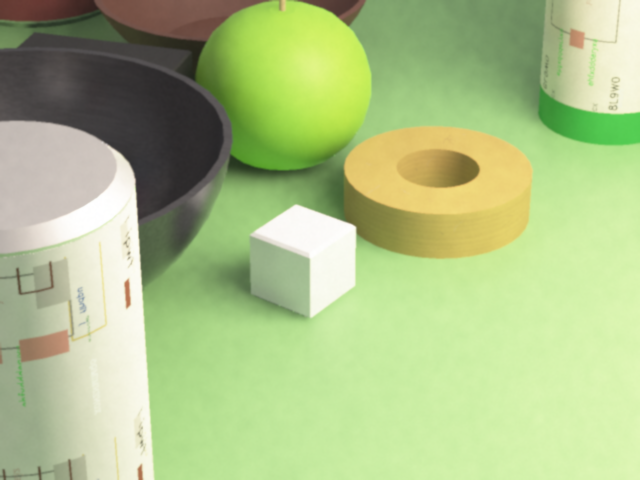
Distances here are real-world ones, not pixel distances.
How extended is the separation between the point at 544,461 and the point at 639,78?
22.5 cm

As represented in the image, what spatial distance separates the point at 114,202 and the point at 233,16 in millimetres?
266

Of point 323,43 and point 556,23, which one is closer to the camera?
point 323,43

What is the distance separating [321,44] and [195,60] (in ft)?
0.32

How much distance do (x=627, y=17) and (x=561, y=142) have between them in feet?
0.20

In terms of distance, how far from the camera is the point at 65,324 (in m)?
0.40

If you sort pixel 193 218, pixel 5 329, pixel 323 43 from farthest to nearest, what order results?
pixel 323 43, pixel 193 218, pixel 5 329

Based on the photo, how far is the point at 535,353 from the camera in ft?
1.82

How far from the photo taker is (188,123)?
60.8 cm

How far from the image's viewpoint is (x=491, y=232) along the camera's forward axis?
60.8cm

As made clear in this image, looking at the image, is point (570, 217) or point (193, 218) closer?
point (193, 218)

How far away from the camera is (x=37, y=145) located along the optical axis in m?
0.42

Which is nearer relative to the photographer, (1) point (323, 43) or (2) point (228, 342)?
(2) point (228, 342)

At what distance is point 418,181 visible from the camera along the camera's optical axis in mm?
649

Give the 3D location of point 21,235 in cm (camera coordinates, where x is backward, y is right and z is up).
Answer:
(-38.3, -7.0, 0.1)

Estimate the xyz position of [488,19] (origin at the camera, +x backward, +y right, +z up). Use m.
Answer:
(-0.805, 0.083, 0.108)

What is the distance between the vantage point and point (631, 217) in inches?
25.00

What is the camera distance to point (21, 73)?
2.082 feet

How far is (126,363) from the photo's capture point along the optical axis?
0.42m

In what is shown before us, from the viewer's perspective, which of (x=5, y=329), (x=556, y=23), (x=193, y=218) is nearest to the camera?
(x=5, y=329)

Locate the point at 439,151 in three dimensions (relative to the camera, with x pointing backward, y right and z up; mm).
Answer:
(-644, 47, 35)

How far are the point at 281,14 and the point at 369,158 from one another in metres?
0.07

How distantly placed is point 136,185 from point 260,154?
53mm
